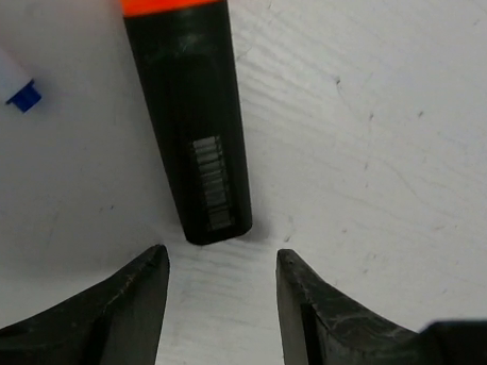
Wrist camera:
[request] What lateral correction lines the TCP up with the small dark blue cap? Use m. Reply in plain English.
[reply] Relative to the jaws, the side-to-side position of the small dark blue cap is 0.051 m left.
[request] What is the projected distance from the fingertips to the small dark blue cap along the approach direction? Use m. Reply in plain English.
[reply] Moving straight along its axis, the tool tip reaches the level of the small dark blue cap after 0.013 m.
